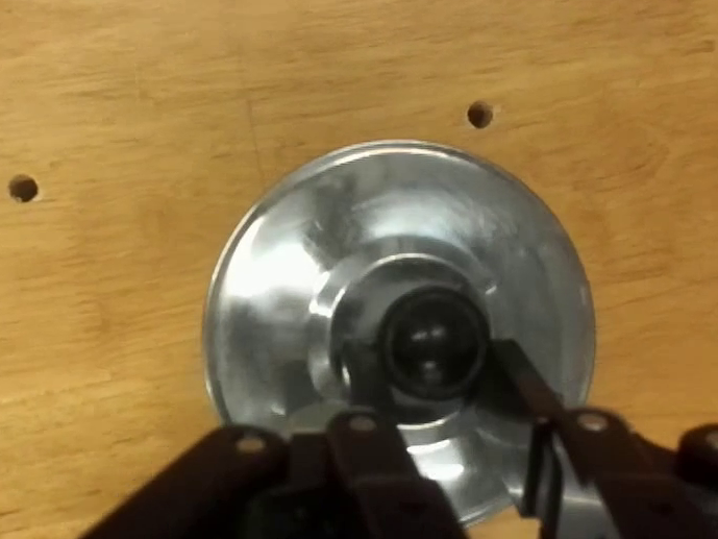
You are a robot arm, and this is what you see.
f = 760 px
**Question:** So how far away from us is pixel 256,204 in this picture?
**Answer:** 18.5 cm

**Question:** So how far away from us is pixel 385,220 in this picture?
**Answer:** 18.8 cm

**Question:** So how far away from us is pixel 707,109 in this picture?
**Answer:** 29.0 cm

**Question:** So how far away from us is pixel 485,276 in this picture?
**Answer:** 19.2 cm

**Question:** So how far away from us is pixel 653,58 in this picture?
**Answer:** 28.8 cm

